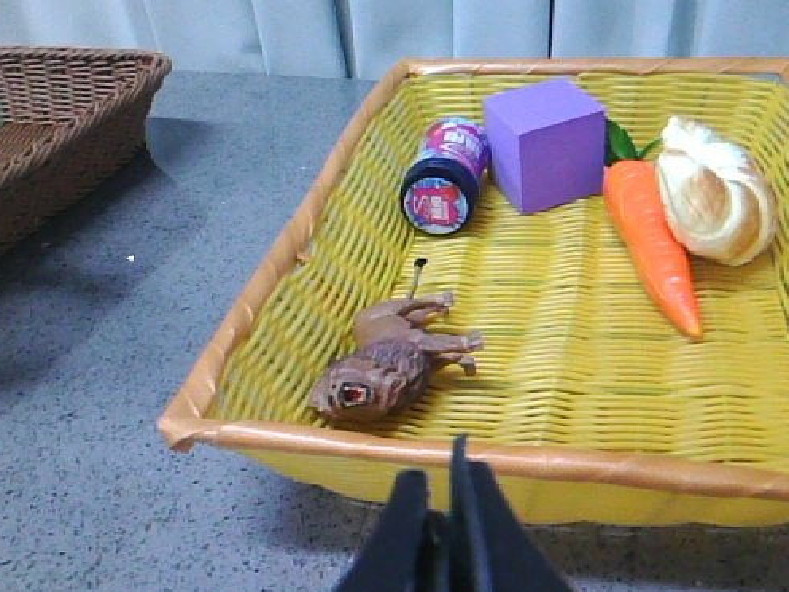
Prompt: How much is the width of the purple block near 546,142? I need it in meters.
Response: ~0.076 meters

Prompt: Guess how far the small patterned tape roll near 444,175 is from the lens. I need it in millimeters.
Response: ~469 millimeters

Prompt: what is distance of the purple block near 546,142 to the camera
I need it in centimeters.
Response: ~48.1 centimeters

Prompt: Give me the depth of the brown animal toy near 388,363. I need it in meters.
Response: ~0.342 meters

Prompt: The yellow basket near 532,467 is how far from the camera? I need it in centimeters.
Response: ~26.1 centimeters

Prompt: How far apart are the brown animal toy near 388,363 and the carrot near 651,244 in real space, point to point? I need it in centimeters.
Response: ~17.9 centimeters

